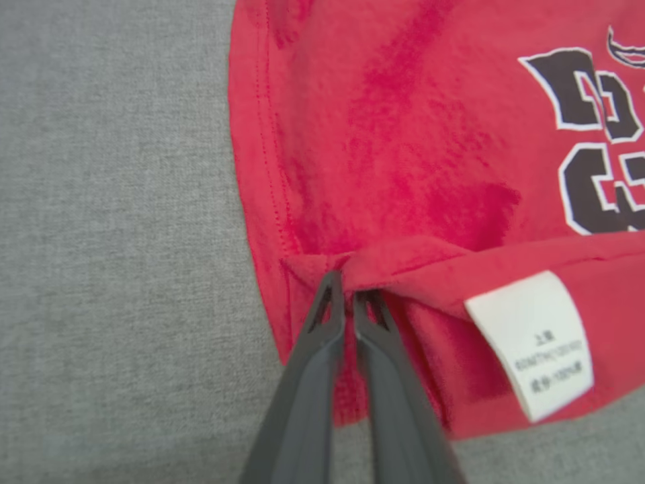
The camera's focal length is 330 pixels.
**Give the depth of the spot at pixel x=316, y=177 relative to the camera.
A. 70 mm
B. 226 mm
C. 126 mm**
C.

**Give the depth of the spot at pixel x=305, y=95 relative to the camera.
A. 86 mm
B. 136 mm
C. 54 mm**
B.

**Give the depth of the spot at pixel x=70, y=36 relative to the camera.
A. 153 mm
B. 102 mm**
A.

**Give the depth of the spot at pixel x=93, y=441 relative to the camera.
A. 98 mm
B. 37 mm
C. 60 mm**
A.

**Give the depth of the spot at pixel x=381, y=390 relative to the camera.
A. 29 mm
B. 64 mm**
B.

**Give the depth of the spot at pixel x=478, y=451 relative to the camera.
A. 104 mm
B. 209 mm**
A.

